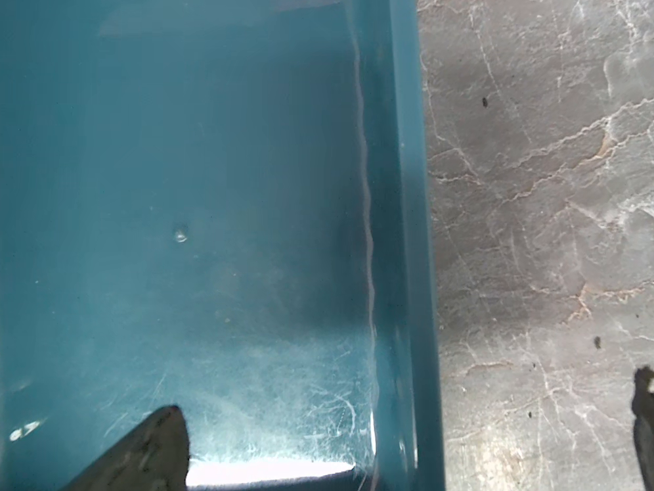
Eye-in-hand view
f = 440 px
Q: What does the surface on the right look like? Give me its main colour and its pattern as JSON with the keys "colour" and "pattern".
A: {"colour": "grey", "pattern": "cracked, veined, stone-like"}
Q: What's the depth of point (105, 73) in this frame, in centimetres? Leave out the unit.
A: 16.9
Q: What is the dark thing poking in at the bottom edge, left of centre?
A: A gripper finger
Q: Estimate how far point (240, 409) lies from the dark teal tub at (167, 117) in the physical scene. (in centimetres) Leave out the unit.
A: 10.0
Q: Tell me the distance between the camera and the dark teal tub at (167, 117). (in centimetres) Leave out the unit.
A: 16.6
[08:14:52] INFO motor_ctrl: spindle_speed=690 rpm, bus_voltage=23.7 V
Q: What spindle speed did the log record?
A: 690 rpm
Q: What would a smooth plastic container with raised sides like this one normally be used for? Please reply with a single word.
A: Storage
